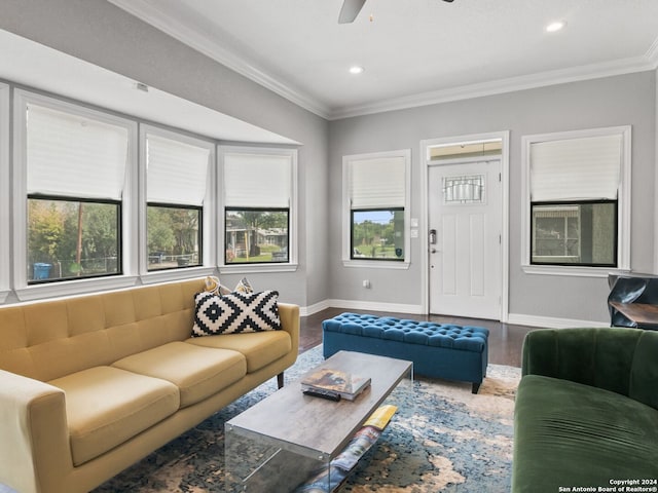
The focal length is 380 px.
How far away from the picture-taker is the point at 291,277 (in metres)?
5.50

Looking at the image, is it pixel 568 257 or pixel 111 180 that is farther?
pixel 568 257

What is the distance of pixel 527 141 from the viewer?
4754mm

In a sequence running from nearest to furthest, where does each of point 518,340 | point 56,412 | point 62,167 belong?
point 56,412
point 62,167
point 518,340

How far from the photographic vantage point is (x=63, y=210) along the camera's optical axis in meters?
3.55

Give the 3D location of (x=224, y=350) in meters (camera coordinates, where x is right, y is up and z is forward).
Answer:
(-0.68, -0.68, 2.51)

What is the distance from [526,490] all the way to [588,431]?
48 centimetres

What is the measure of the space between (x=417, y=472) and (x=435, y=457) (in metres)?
0.18

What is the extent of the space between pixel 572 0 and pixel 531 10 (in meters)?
0.30

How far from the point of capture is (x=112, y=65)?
2.90 m

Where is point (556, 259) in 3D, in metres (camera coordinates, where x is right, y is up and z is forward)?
(2.79, -0.16, 4.71)

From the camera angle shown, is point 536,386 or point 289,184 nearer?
point 536,386

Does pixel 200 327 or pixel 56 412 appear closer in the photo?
pixel 56 412

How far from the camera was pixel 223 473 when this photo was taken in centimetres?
197

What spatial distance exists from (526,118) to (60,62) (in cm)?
483

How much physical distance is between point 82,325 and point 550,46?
4.79 metres

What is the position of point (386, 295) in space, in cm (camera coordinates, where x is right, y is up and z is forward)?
(85, -73, 575)

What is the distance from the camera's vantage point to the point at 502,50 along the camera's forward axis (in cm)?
403

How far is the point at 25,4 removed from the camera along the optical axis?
2426 mm

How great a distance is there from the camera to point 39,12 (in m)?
2.49

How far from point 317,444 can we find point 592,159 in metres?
4.64

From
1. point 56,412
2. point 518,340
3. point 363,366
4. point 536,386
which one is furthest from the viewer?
point 518,340

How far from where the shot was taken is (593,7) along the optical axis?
10.6 feet
